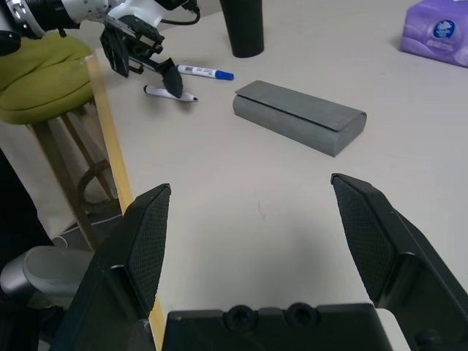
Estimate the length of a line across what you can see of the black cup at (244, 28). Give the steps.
Actual span ≈ 6.3 cm
Opposite edges: (227, 29), (262, 27)
Span in the image = √((262 − 227)² + (29 − 27)²) = 35 px
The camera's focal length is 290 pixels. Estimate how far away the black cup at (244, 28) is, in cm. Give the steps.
Distance from the camera = focal length × actual span / span in the image = 290 × 6.3 / 35 = 52.2 cm
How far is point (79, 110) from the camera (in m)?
0.884
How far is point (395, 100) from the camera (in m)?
0.350
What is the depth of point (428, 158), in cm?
27.1
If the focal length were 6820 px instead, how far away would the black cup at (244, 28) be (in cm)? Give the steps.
Distance from the camera = focal length × actual span / span in the image = 6820 × 6.3 / 35 = 1227.6 cm
